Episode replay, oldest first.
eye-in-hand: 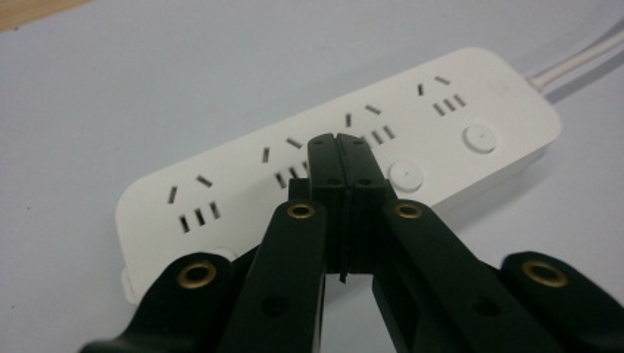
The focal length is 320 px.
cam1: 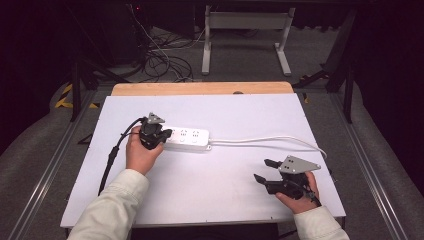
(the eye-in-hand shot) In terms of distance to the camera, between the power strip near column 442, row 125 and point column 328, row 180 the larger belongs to the power strip near column 442, row 125.
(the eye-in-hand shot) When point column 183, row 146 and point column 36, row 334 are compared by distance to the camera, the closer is point column 36, row 334.
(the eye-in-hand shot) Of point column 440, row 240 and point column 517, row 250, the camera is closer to point column 440, row 240.
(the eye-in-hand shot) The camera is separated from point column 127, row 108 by nineteen centimetres.
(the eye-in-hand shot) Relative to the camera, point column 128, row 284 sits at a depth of fourteen centimetres.
